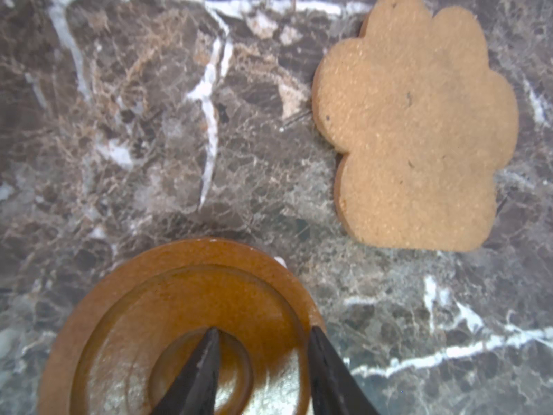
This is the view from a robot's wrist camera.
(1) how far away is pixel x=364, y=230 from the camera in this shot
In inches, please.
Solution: The range from the camera to pixel x=364, y=230 is 4.4in.
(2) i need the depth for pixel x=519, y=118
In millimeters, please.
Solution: Pixel x=519, y=118 lies at roughly 146mm from the camera.
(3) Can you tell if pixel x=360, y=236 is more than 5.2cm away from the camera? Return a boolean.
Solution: true
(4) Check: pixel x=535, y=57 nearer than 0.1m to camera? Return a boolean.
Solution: false
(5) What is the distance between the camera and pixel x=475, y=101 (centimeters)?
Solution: Pixel x=475, y=101 lies at roughly 13.0cm from the camera.
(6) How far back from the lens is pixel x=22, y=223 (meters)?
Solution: The depth of pixel x=22, y=223 is 0.084m.
